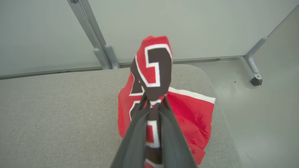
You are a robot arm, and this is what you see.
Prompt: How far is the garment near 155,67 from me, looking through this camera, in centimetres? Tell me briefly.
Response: The garment near 155,67 sits 8.5 centimetres from the camera.

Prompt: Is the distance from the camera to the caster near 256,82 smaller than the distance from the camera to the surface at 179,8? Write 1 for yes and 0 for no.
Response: 0

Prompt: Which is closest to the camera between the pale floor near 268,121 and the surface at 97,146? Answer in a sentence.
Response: Checking the pale floor near 268,121 against the surface at 97,146, the one with less depth is the surface at 97,146.

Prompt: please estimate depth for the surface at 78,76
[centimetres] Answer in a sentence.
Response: Looking through the camera, the surface at 78,76 is about 38.5 centimetres away.

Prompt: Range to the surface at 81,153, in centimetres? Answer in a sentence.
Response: The range from the camera to the surface at 81,153 is 26.2 centimetres.

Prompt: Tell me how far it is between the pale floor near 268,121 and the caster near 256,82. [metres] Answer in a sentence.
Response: As the crow flies, the pale floor near 268,121 to the caster near 256,82 is 0.242 metres.

